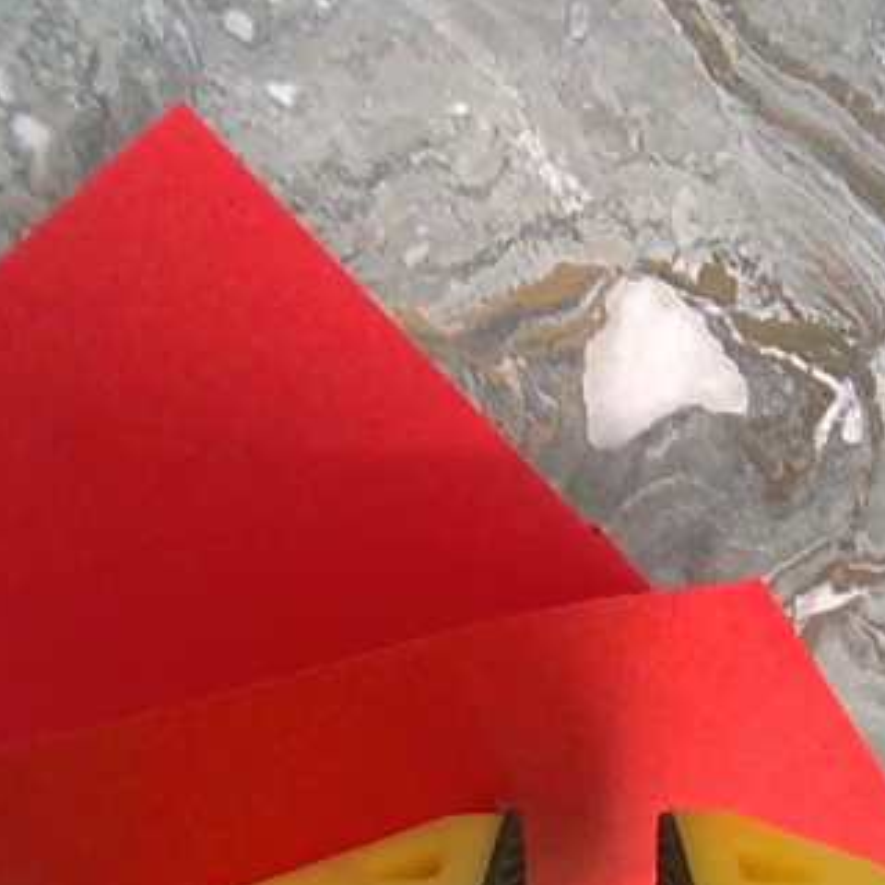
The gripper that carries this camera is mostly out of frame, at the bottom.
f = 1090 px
The alignment correction needed for the red paper at (x=78, y=640) in the gripper's own frame is 4 cm to the left and 2 cm up.
